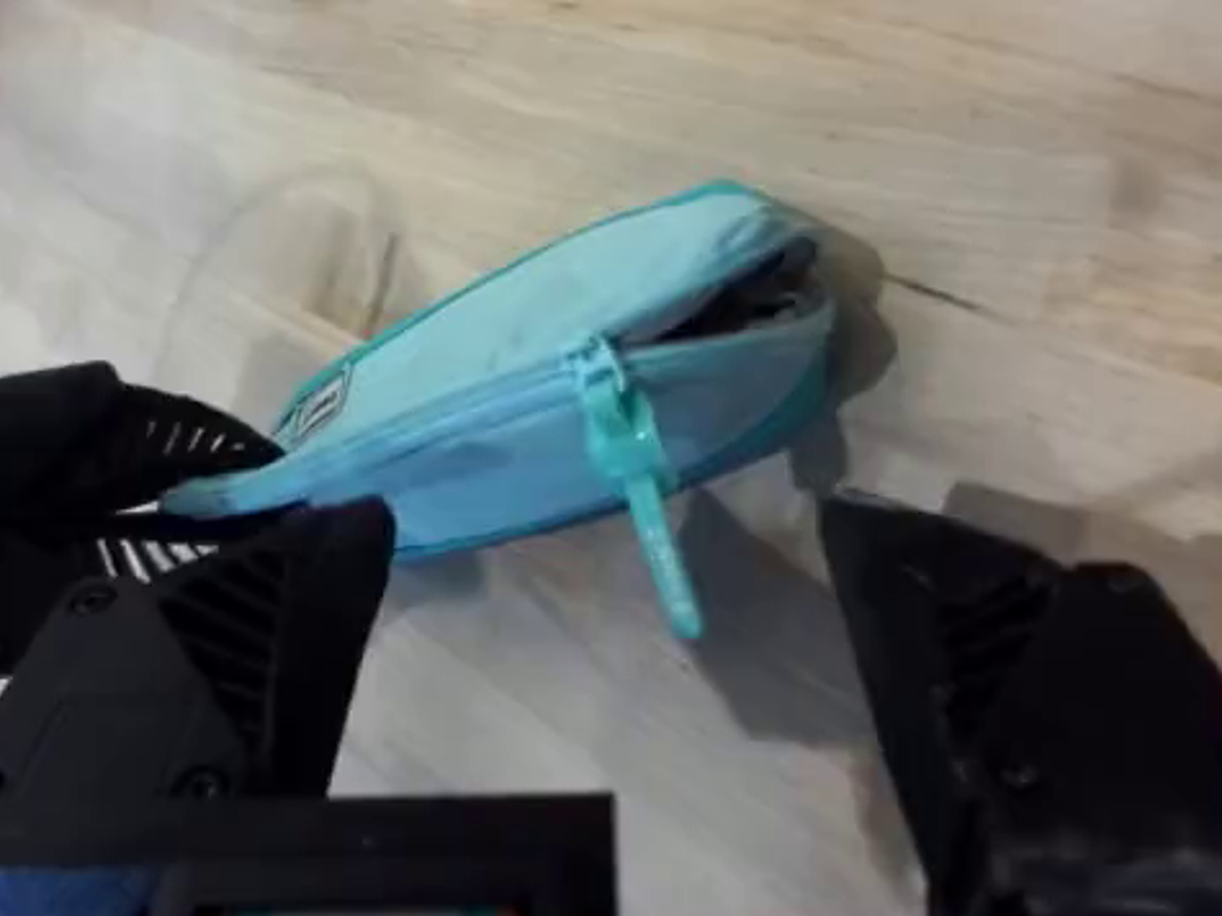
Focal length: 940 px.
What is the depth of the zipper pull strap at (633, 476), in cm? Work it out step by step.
Real size ≈ 7.0 cm
Endpoints: (594, 341), (681, 637)
Size in pixels = √((681 − 594)² + (637 − 341)²) = 309 px
Distance = focal length × real size / size in pixels = 940 × 7.0 / 309 = 21.3 cm
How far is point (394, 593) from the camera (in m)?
0.376
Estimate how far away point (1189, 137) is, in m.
0.233
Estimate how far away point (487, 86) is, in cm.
36.1
